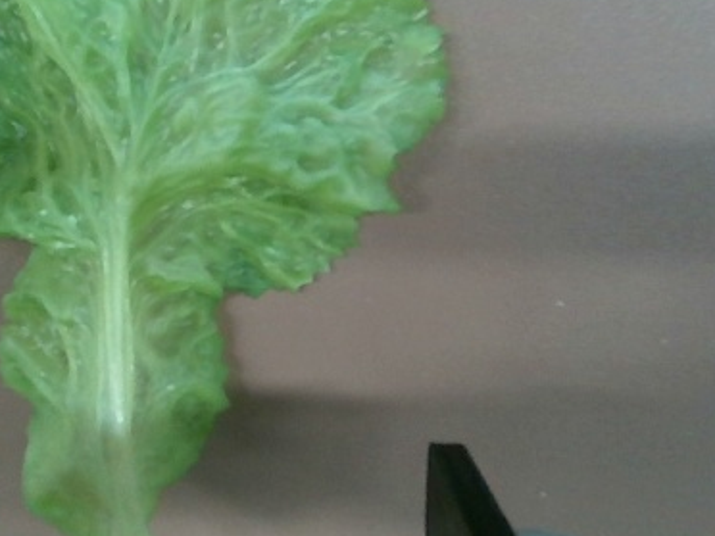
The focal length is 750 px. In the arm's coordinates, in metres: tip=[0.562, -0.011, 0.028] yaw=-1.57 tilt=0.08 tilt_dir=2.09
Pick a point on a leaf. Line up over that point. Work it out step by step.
Leaf: pixel (173, 168)
Spot straight below the gripper: (226, 414)
Gap right in the image: about -0.009 m
Gap up in the image: about 0.063 m
Image right, in the arm's axes = (cos(yaw), sin(yaw)) = (cos(-1.57), sin(-1.57)) = (0.001, -1.000)
Image up, in the arm's axes = (-sin(yaw), cos(yaw)) = (1.000, 0.001)
Move = gap right * image right + gap up * image up = -0.009 * (0.001, -1.000) + 0.063 * (1.000, 0.001) = (0.063, 0.009) m
Goal = tip + move = (0.562, -0.011) + (0.063, 0.009) = (0.625, -0.002) m
Distance to move = sqrt(0.063^2 + 0.009^2) = 0.064 m
Lined up already (within 0.02 m)? 0.064 >= 0.02, so no
